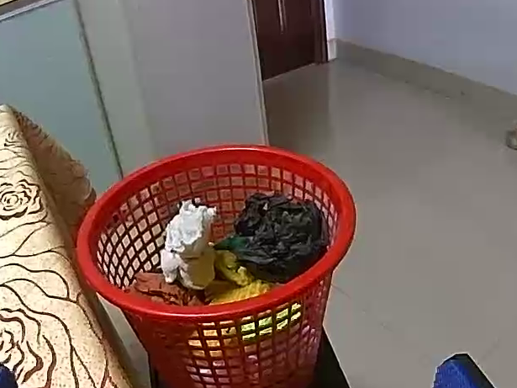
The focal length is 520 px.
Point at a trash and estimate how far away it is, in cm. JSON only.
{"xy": [279, 236], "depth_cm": 38.7}
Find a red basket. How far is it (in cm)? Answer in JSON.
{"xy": [237, 362], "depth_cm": 35.8}
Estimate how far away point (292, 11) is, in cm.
228.2
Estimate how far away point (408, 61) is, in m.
2.144
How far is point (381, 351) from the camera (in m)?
1.058
